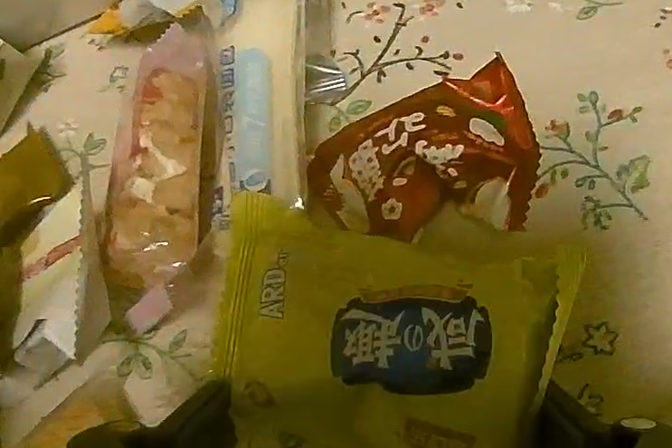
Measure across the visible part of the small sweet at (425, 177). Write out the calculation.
True span: about 5.7 cm
Edge pixels: (334, 217), (533, 131)
Span in pixels = sqrt((533 - 334)^2 + (217 - 131)^2) = 217 px
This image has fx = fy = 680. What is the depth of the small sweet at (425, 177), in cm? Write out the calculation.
Depth = focal length * true span / span in pixels = 680 * 5.7 / 217 = 17.9 cm
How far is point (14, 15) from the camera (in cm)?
26.8
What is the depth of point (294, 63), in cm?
19.2
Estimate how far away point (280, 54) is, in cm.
19.1
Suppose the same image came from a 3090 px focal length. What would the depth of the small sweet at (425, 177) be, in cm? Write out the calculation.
Depth = focal length * true span / span in pixels = 3090 * 5.7 / 217 = 81.2 cm
